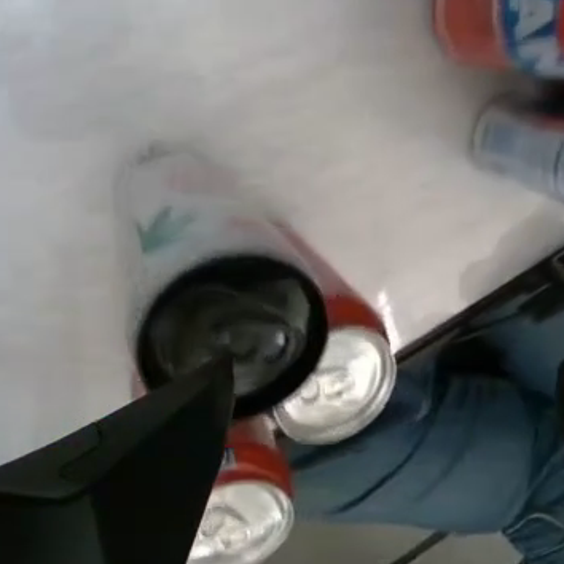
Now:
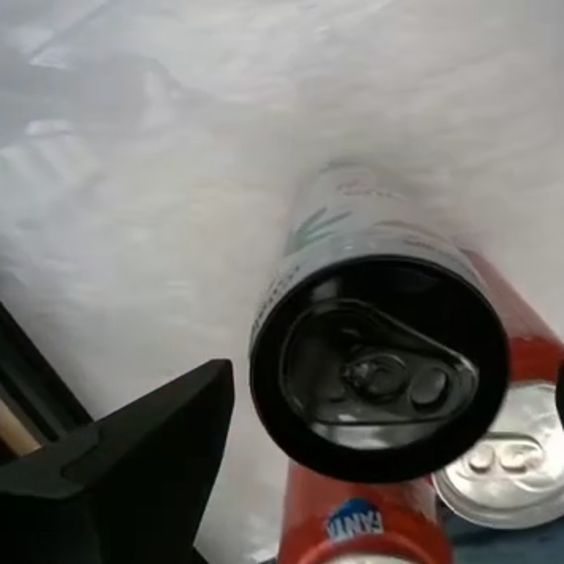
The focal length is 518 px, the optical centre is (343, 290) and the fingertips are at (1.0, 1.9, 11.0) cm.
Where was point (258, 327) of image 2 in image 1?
[140, 316]
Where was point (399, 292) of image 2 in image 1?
[247, 279]
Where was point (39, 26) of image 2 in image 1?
out of view
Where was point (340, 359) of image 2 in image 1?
[208, 333]
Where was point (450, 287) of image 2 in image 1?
[284, 272]
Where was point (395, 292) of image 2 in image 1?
[245, 279]
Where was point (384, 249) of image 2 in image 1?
[235, 248]
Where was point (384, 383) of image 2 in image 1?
[241, 345]
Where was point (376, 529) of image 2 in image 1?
[231, 464]
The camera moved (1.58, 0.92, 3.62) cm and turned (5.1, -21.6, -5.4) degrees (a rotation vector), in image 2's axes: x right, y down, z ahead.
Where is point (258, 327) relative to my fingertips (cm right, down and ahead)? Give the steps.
Match in image 1: (140, 316)
Lens distortion: small
With the camera's turn undone = (140, 316) rotated by (-5.1, 21.6, 5.4) degrees = (340, 350)
Parallax in x = 340 − 258 = 82 px
Pixels from centre = 340 − 343 = -3 px
Depth = (focal length × move right − pixels from centre × move ahead) / parallax = (518 × 1.58 − (-3) × 3.62) / 82 = (818.44 − (-10.86)) / 82 = 829.3 / 82 = 10.1 cm
Right of the camera = (x − centre x) × depth / focal length = (258 − 343) × 10.1 / 518 = -1.7 cm
Down from the camera = (y − centre y) × depth / focal length = (327 − 290) × 10.1 / 518 = 0.7 cm
Offset = (right, down, depth) − fingertips = (-1.7, 0.7, 10.1) − (1.0, 1.9, 11.0) = (-2.7, -1.2, -0.9) cm
Would closing now pinch that exact spot? maybe
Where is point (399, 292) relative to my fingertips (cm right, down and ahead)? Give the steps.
Match in image 1: (247, 279)
Lens distortion: small
With the camera's turn undone = (247, 279) rotated by (-5.1, 21.6, 5.4) degrees = (444, 326)
Parallax in x = 444 − 399 = 45 px
Pixels from centre = 444 − 343 = 101 px
Depth = (focal length × move right − pixels from centre × move ahead) / parallax = (518 × 1.58 − 101 × 3.62) / 45 = (818.44 − 365.62) / 45 = 452.82 / 45 = 10.1 cm
Right of the camera = (x − centre x) × depth / focal length = (399 − 343) × 10.1 / 518 = 1.1 cm
Down from the camera = (y − centre y) × depth / focal length = (292 − 290) × 10.1 / 518 = 0.0 cm
Offset = (right, down, depth) − fingertips = (1.1, 0.0, 10.1) − (1.0, 1.9, 11.0) = (0.1, -1.9, -0.9) cm
Would closing now pinch that exact spot? no
